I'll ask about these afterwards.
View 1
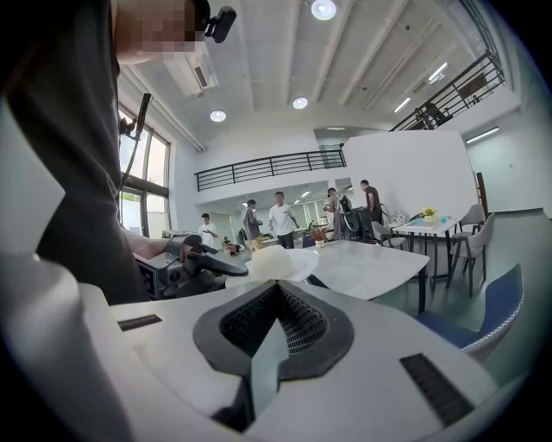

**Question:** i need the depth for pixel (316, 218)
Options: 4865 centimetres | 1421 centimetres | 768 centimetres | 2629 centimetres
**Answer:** 768 centimetres

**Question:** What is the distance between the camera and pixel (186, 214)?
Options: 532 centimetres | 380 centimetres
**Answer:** 380 centimetres

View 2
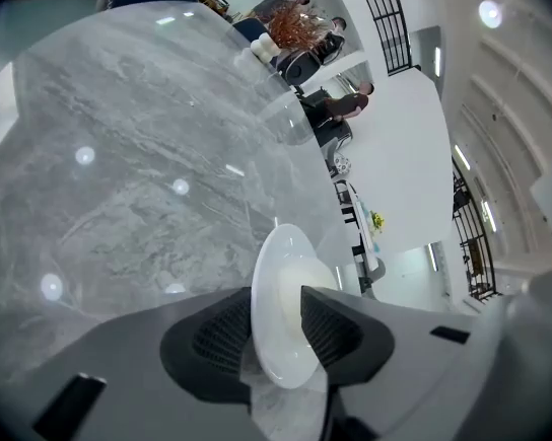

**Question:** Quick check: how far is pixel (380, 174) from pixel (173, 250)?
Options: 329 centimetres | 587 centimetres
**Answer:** 329 centimetres

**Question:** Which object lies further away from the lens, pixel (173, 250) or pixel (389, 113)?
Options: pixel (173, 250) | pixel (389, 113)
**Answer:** pixel (389, 113)

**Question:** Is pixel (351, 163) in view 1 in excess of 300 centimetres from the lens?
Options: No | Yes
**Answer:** Yes

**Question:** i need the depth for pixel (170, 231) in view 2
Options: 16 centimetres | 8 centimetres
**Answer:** 8 centimetres

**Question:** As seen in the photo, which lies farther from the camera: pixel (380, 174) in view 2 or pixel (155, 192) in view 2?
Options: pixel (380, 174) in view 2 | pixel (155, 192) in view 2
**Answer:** pixel (380, 174) in view 2

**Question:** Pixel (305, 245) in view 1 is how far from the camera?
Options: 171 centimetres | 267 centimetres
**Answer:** 171 centimetres

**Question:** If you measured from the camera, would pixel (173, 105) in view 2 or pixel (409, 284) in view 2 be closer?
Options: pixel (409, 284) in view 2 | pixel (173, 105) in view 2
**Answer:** pixel (173, 105) in view 2

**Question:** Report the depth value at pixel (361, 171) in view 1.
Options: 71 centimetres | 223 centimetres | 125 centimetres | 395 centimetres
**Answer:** 395 centimetres

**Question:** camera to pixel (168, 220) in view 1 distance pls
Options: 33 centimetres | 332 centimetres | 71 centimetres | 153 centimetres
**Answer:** 332 centimetres

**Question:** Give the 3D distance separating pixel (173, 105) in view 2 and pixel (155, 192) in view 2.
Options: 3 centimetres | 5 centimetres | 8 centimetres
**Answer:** 8 centimetres

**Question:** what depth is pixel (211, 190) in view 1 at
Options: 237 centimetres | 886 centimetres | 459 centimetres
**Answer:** 459 centimetres

